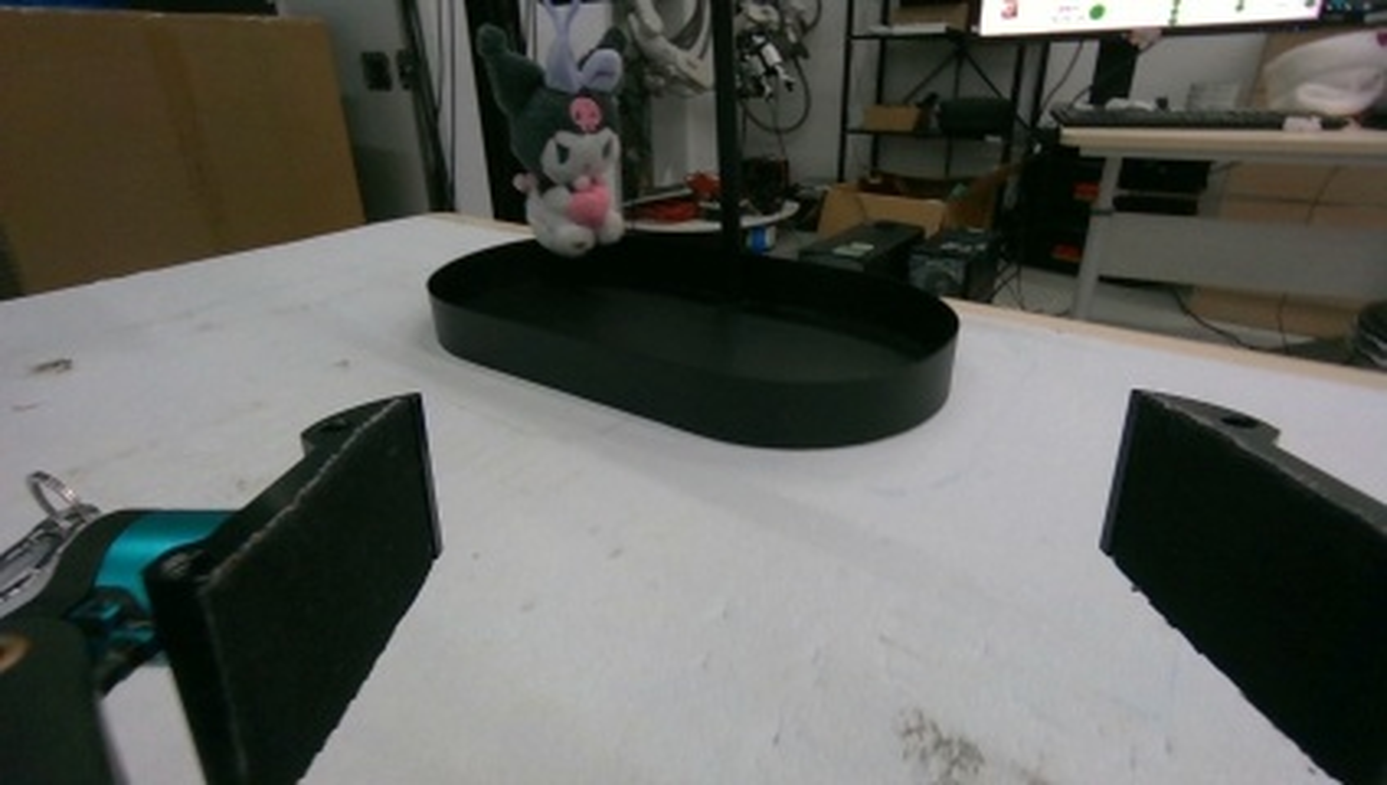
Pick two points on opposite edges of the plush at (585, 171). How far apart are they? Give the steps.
Actual span ≈ 11.2 cm
Opposite edges: (551, 47), (605, 242)
Span in the image = √((605 - 551)² + (242 - 47)²) = 202 px
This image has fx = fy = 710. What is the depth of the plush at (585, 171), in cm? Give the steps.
Depth = focal length · actual span / span in the image = 710 · 11.2 / 202 = 39.4 cm
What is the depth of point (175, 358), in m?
0.382
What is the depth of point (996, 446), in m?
0.275
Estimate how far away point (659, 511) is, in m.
0.243
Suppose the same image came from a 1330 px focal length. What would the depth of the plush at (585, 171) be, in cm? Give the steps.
Depth = focal length · actual span / span in the image = 1330 · 11.2 / 202 = 73.7 cm
